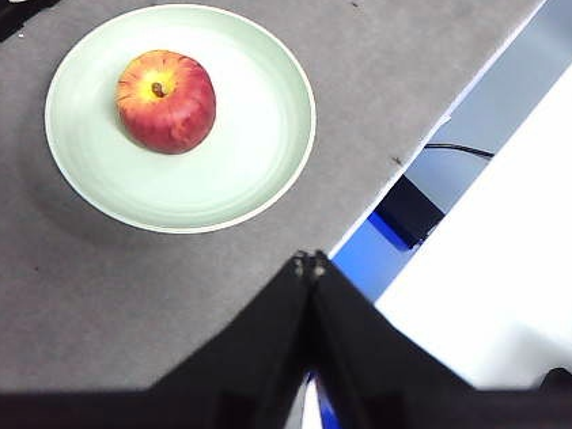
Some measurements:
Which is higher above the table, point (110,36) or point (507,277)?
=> Point (110,36)
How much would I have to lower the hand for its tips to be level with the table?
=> 311 mm
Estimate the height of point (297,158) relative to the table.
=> 17 mm
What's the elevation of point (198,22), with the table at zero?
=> 19 mm
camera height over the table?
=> 440 mm
